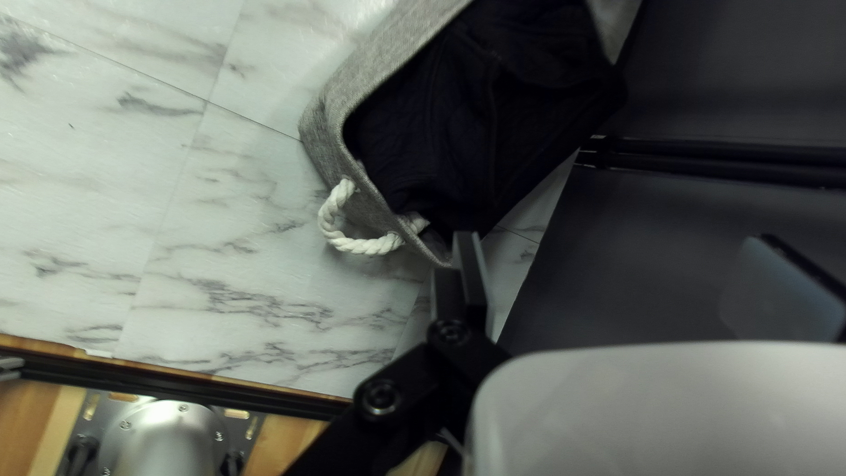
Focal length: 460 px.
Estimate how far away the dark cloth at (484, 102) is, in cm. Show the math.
Real size ≈ 17.1 cm
Endpoints: (429, 43), (549, 172)
Apparent size = √((549 − 429)² + (172 − 43)²) = 176 px
Distance from the camera = focal length × real size ÷ apparent size = 460 × 17.1 ÷ 176 = 44.7 cm
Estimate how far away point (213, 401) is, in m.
0.513
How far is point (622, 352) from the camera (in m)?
0.079
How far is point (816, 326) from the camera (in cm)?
11.5
